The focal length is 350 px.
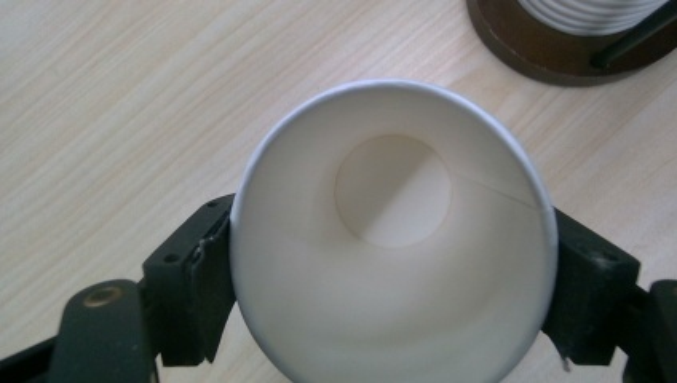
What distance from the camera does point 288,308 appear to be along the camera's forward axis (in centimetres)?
8.5

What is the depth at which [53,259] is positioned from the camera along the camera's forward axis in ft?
0.605

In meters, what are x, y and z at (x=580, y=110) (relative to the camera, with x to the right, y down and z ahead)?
(0.118, -0.040, 0.168)

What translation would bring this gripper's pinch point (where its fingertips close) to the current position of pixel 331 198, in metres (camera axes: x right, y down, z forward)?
(-0.012, -0.005, 0.013)

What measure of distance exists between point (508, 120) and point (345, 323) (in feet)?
0.443

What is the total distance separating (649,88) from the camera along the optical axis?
0.166 meters

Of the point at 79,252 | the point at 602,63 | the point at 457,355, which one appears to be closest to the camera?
the point at 457,355

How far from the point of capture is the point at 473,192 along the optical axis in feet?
0.323

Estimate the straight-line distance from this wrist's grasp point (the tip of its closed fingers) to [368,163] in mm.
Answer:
23

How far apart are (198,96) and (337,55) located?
0.078 meters

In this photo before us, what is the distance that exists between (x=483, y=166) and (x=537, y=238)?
2.4 cm

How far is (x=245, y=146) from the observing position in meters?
0.182

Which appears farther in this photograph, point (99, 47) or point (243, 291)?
point (99, 47)

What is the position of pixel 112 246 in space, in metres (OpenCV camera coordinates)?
(-0.120, 0.029, 0.182)

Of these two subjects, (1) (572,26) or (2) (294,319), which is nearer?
(2) (294,319)

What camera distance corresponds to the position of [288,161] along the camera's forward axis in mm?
85

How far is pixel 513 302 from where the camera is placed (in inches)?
2.90

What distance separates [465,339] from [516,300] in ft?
0.048

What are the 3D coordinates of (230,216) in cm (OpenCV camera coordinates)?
(-2.5, 0.6, 8.0)

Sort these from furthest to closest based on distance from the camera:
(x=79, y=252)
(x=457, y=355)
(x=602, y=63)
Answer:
(x=79, y=252) > (x=602, y=63) > (x=457, y=355)

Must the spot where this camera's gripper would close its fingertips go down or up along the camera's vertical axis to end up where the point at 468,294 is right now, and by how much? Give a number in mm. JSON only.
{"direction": "down", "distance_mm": 18}

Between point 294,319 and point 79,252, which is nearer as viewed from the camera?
point 294,319

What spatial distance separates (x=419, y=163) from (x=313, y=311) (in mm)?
66

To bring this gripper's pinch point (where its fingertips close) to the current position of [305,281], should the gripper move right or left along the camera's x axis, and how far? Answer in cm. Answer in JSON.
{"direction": "left", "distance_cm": 1.9}

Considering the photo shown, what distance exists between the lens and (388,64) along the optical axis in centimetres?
18.0

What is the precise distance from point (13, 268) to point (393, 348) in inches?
8.45

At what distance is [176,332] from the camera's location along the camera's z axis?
0.065 m
